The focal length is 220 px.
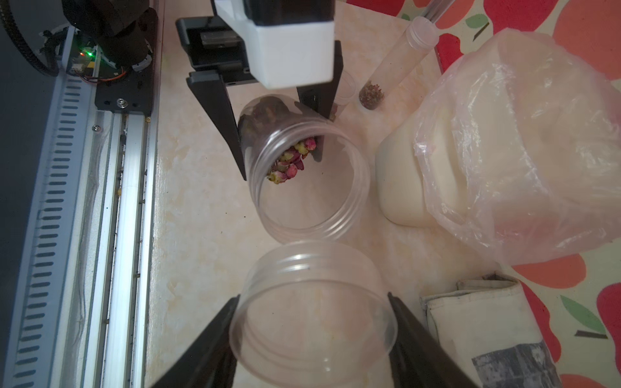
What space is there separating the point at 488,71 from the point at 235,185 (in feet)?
1.21

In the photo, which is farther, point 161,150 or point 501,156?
point 161,150

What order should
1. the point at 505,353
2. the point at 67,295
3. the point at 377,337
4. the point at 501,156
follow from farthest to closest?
the point at 505,353 → the point at 67,295 → the point at 501,156 → the point at 377,337

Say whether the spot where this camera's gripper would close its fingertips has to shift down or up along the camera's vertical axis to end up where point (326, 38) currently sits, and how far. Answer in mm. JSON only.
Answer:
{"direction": "up", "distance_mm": 103}

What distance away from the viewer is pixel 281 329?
3.70 inches

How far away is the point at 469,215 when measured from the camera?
0.24 meters

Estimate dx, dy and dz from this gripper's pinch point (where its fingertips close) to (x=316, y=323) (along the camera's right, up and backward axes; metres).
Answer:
(0.001, -0.008, -0.004)

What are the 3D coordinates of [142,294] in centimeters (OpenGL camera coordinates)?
(-23.2, -13.7, -29.7)

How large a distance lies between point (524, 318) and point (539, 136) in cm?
30.2

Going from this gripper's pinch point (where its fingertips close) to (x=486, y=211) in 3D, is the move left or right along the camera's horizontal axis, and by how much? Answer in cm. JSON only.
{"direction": "right", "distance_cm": 18.5}

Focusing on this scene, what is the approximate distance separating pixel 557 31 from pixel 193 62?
70.5 cm

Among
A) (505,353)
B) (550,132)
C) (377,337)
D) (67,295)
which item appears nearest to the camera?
(377,337)

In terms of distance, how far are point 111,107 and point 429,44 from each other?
51.7 centimetres

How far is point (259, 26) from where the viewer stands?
0.250 feet

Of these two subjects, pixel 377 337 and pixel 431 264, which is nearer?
pixel 377 337

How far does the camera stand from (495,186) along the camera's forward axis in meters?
0.23

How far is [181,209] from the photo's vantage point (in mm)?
338

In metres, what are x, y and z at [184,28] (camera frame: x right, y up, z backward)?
(-0.077, 0.090, -0.131)

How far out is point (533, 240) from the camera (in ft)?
0.75

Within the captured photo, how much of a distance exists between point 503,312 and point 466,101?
37.9 centimetres

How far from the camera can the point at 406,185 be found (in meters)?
0.36

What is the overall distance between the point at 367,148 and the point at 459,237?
0.876 feet

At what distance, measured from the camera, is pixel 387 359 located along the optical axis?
1.222 ft

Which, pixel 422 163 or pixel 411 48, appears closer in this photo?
pixel 422 163

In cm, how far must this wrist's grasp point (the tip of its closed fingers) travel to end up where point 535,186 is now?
24.3

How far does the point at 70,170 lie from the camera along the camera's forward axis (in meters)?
0.31

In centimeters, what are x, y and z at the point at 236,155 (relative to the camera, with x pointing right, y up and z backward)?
(-6.3, 2.5, -17.9)
